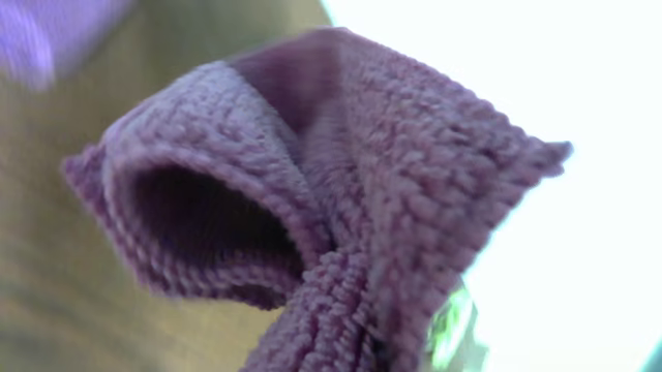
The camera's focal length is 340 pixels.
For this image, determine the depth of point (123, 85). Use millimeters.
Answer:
199
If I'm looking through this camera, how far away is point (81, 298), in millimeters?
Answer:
196
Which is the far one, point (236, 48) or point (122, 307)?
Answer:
point (236, 48)
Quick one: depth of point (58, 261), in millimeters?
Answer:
185
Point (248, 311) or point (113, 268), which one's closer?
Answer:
point (113, 268)
